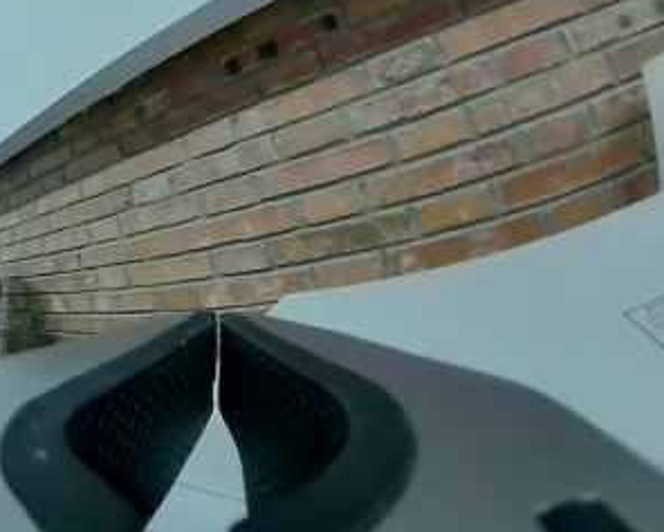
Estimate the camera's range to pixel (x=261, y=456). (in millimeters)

Looks like 100 mm.

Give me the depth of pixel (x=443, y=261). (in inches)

21.8 in from the camera.

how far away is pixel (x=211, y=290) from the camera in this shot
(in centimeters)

65.9 cm.

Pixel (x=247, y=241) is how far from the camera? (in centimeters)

I'd say 61.6 cm.

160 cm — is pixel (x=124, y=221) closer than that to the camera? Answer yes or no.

Yes.

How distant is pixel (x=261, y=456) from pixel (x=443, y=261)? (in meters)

Looks like 0.495 m.

